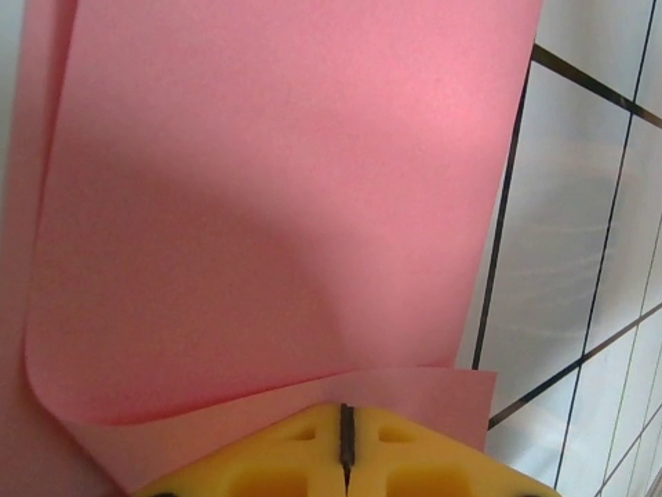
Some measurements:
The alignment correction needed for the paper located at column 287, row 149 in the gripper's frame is 0.3 inches to the left and 1.9 inches up.
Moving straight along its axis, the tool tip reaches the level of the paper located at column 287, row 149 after 0.2 inches.
